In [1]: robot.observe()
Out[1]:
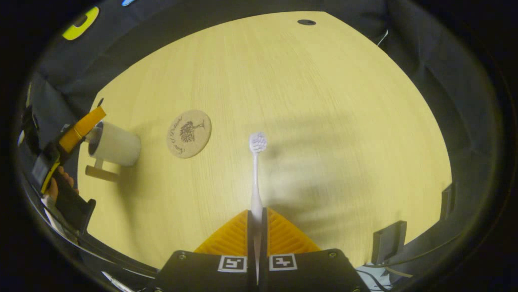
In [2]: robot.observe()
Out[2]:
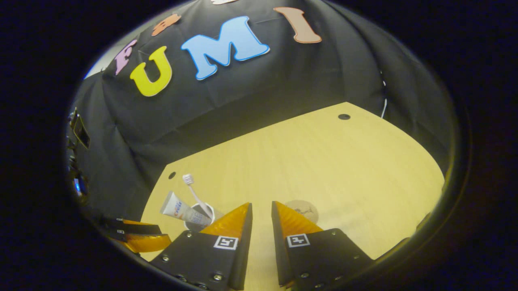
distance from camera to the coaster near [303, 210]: 9.2 inches
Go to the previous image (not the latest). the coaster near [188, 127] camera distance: 11.1 inches
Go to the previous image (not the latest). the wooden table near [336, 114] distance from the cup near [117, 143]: 15.5 inches
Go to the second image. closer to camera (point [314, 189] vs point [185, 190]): Point [314, 189]
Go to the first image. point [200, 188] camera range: 9.5 inches
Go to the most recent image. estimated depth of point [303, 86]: 19.5 inches
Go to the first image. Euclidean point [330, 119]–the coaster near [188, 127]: 9.6 inches
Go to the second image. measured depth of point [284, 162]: 14.8 inches
